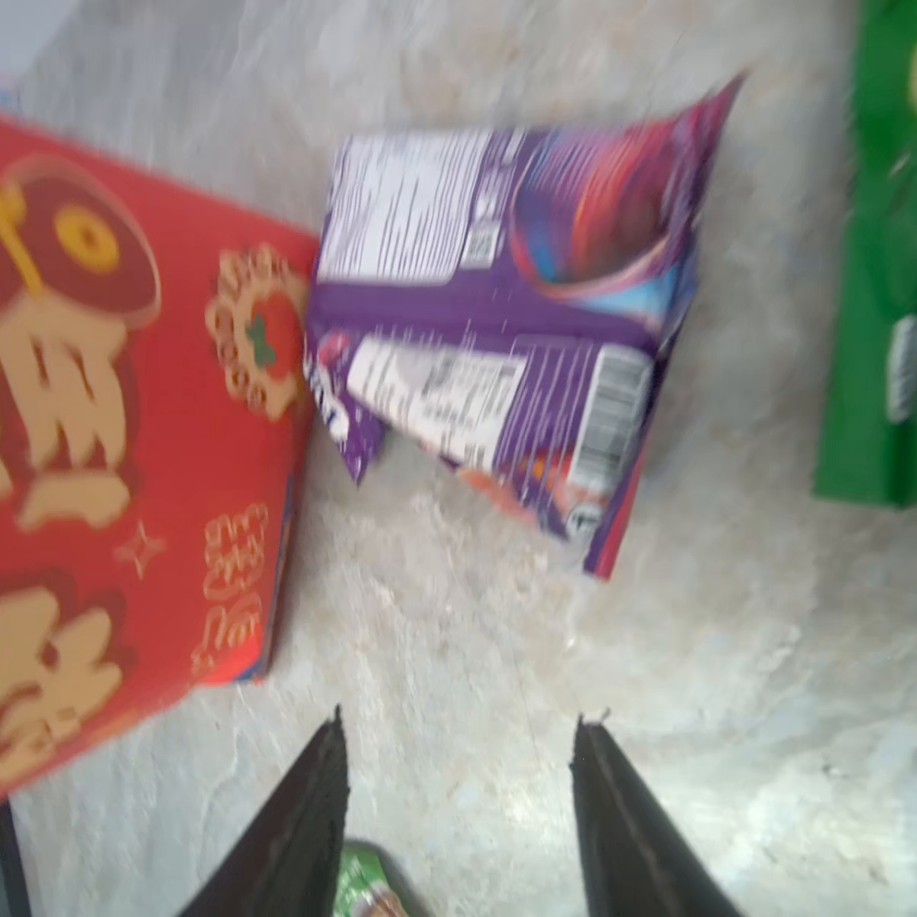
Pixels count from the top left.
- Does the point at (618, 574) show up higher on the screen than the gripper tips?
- Yes.
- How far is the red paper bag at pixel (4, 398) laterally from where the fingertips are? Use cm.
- Probably 10.3 centimeters to the left.
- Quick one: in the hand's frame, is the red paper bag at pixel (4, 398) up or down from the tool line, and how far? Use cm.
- In the gripper's frame, the vertical correction needed to align with the red paper bag at pixel (4, 398) is 4.6 centimeters up.
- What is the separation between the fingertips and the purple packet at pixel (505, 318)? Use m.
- Close to 0.113 meters.
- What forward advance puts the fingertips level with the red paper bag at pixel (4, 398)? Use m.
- It's 0.051 meters.
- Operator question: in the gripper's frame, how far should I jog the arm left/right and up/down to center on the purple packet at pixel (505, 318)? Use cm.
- The gripper should go 1.6 centimeters to the right and 5.3 centimeters up.
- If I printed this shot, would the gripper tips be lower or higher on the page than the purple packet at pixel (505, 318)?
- The gripper tips are lower in the shot.
